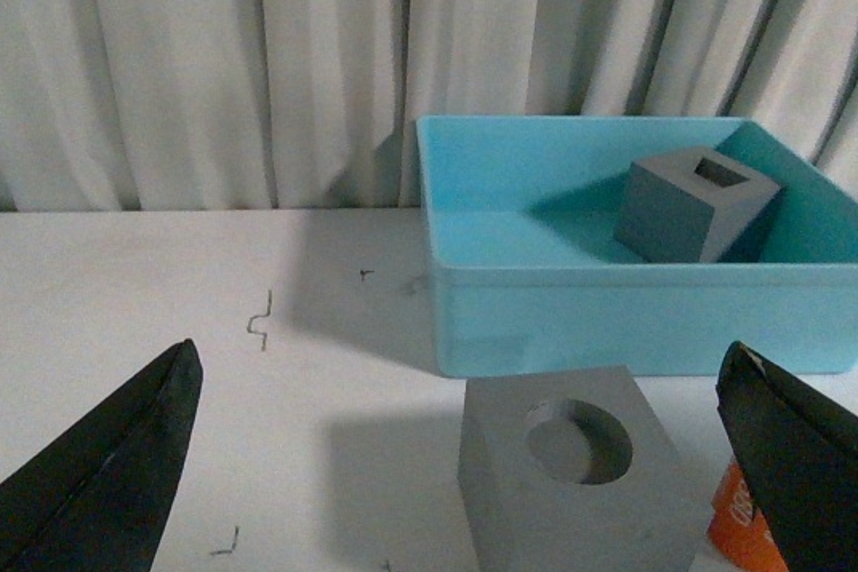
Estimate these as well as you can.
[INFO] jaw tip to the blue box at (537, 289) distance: 11.9 inches
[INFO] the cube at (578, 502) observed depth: 10.8 inches
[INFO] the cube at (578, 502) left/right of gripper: right
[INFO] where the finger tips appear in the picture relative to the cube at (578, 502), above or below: above
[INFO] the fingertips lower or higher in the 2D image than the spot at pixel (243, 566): higher
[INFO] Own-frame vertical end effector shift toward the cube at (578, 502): down
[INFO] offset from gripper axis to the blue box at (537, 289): right: 3.2 inches, down: 6.5 inches
